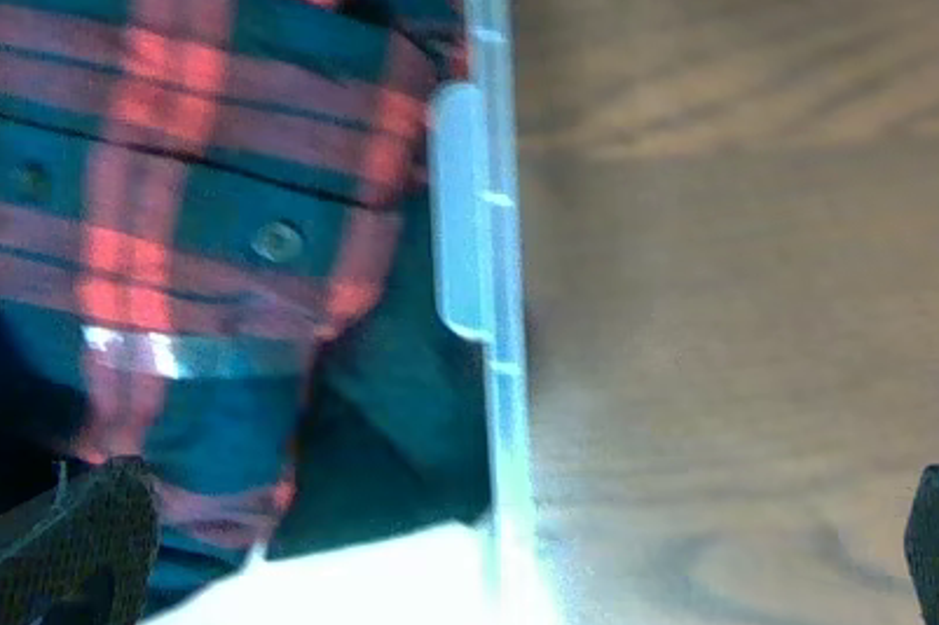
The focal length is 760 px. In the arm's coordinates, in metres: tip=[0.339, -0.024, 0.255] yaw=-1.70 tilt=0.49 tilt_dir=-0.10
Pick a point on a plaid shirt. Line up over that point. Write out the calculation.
Plaid shirt: at (155, 62)
Where the gripper would land: (543, 355)
Gap right in the picture ~ -0.113 m
Gap up in the picture ~ 0.095 m
Picture right, in the arm's axes = (cos(yaw), sin(yaw)) = (cos(-1.70), sin(-1.70)) = (-0.129, -0.992)
Picture up, in the arm's axes = (-sin(yaw), cos(yaw)) = (0.992, -0.129)
Move = gap right * picture right + gap up * picture up = -0.113 * (-0.129, -0.992) + 0.095 * (0.992, -0.129) = (0.109, 0.100) m
Target = tip + move = (0.339, -0.024) + (0.109, 0.100) = (0.448, 0.076) m
Distance to move = sqrt(0.109**2 + 0.100**2) = 0.148 m
Lined up before moving (within 0.02 m)? 0.148 >= 0.02, so no
